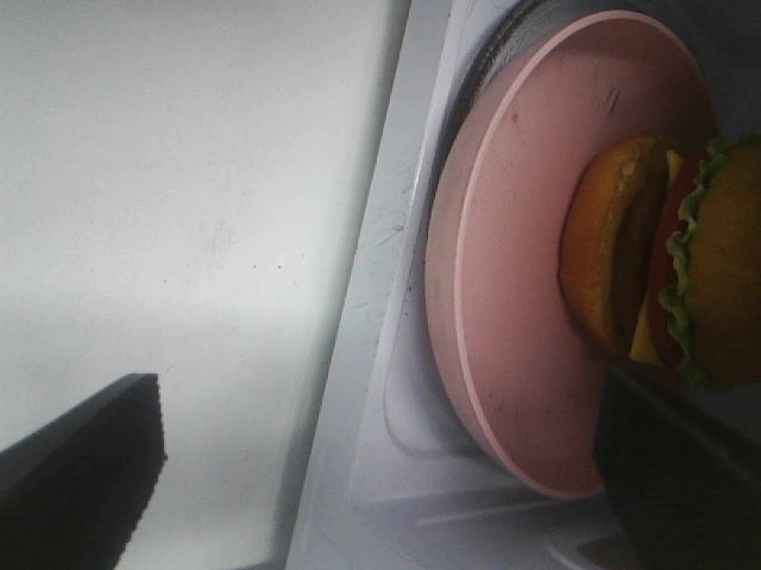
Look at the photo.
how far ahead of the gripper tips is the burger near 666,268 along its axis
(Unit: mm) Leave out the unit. 121
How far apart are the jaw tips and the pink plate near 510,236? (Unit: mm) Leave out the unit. 166
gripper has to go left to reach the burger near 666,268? no
